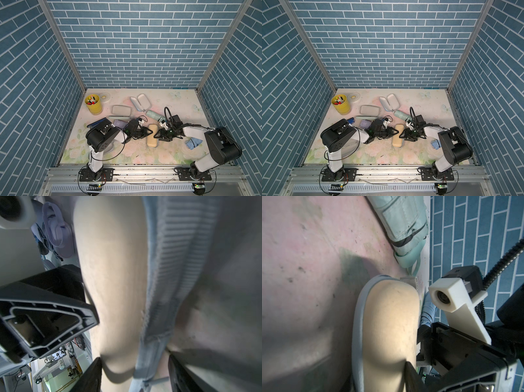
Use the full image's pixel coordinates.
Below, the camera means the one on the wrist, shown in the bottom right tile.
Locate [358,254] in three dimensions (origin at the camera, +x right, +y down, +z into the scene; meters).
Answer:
(-0.030, -0.031, 0.092)

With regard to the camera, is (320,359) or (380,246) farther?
(380,246)

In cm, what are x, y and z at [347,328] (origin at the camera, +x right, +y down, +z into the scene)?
(-3.6, 2.5, 8.2)

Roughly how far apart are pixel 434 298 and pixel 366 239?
0.091 meters

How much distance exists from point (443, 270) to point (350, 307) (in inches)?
22.16

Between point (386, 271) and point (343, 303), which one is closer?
point (343, 303)

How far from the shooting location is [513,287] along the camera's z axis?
47.7cm

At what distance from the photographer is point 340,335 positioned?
0.076 m

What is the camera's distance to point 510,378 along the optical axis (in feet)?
0.349

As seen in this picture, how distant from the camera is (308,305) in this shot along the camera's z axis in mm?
57

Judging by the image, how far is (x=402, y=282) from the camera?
0.309 feet

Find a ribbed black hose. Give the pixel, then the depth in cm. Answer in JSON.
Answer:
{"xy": [511, 252], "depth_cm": 11.1}

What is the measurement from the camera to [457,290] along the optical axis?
0.106m

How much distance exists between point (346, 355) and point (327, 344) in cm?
2.1

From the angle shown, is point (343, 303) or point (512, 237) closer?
point (343, 303)

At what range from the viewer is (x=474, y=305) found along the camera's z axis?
0.362 feet

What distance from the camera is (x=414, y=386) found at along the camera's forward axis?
6.6 cm

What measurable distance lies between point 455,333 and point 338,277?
0.147 m
